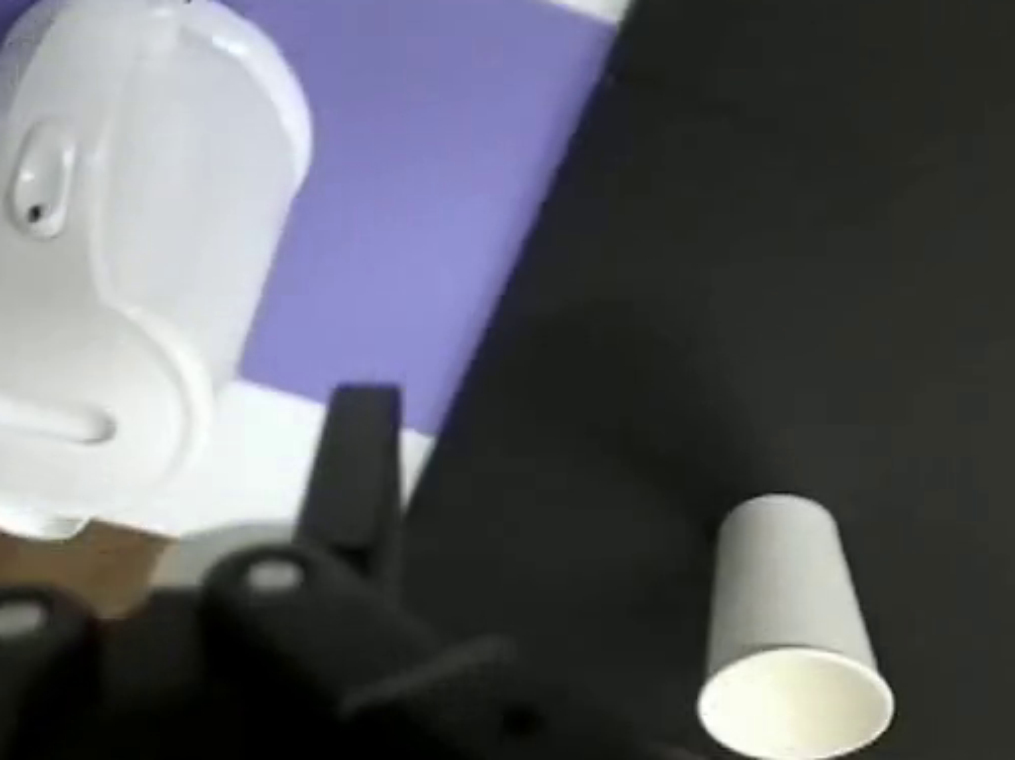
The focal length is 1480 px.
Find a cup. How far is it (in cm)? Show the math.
Location: (789, 621)
Edges: (704, 658), (859, 606)
Span in the image = sqrt((859 - 704)^2 + (658 - 606)^2) = 163 px
Actual span ≈ 7.8 cm
Depth = focal length * actual span / span in the image = 1480 * 7.8 / 163 = 70.8 cm
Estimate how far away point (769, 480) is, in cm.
75.4
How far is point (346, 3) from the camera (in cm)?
59.8
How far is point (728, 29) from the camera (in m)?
0.59
